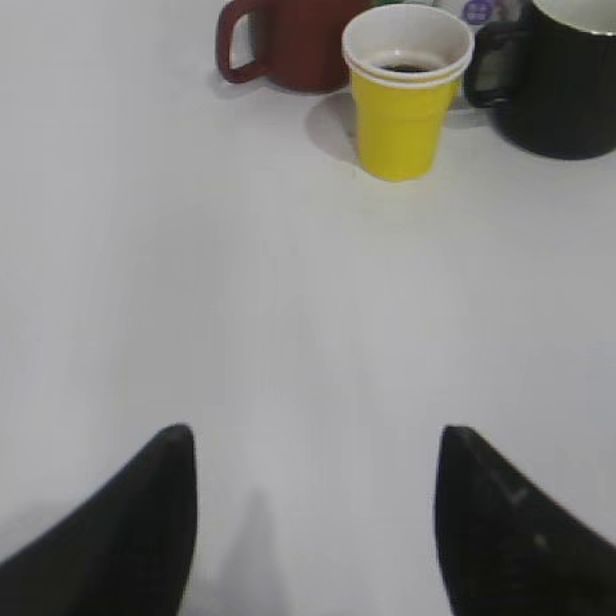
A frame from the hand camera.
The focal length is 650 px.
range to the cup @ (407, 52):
39.5 cm.
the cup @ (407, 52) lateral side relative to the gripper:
Right.
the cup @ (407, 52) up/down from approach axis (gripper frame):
Up 7.1 cm.
